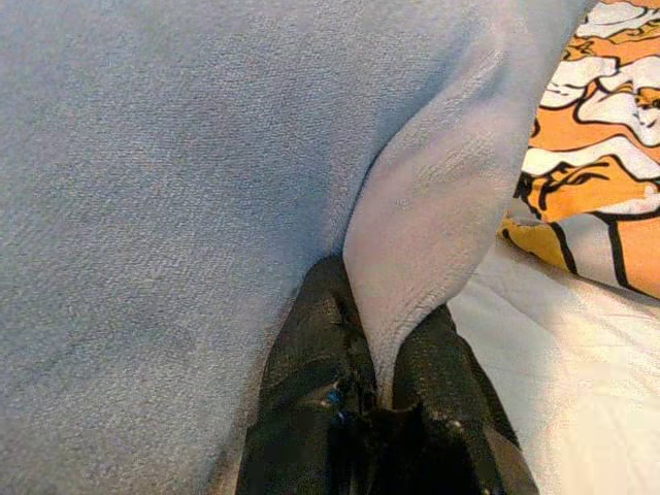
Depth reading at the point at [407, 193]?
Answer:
8.5 centimetres.
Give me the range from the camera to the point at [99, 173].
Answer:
7.1 centimetres.
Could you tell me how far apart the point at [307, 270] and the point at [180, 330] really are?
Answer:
2.9 centimetres.
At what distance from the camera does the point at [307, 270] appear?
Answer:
9.1 centimetres.
